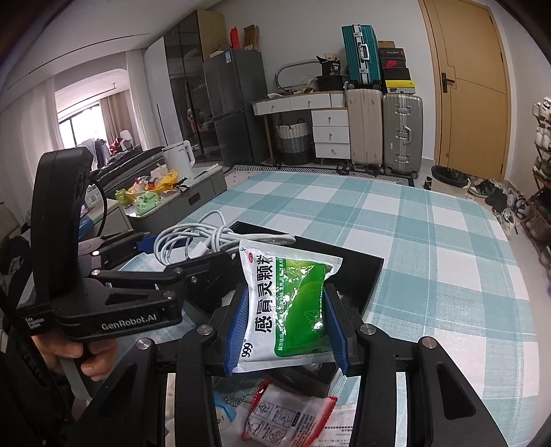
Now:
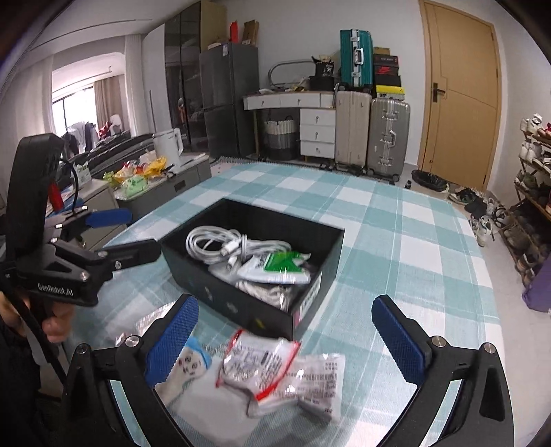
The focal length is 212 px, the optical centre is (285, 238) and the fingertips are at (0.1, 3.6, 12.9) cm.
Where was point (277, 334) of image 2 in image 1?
[310, 392]
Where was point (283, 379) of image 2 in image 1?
[317, 437]
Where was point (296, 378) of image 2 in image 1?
[330, 431]
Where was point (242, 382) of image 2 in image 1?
[271, 443]
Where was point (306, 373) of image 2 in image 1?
[341, 425]
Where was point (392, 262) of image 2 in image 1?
[430, 282]
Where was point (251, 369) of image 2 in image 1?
[281, 431]
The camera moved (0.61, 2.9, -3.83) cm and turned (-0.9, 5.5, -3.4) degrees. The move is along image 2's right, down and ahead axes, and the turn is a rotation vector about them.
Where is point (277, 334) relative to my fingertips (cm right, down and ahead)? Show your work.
Match in image 1: (310, 392)
Lens distortion: too large to triangulate
Depth ≈ 16.8 cm
Right of the camera ≈ -0.7 cm
Down from the camera ≈ 8.2 cm
From the fingertips = (right, down, depth) − fingertips = (-0.7, 8.2, 16.8) − (0.1, 3.6, 12.9) = (-0.8, 4.6, 3.9) cm
Would the fingertips close on that exact spot? no
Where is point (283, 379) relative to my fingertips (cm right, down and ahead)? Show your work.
Match in image 1: (317, 437)
Lens distortion: too large to triangulate
Depth ≈ 14.9 cm
Right of the camera ≈ -0.2 cm
Down from the camera ≈ 11.8 cm
From the fingertips = (right, down, depth) − fingertips = (-0.2, 11.8, 14.9) − (0.1, 3.6, 12.9) = (-0.3, 8.2, 2.0) cm
Would the fingertips close on that exact spot? no
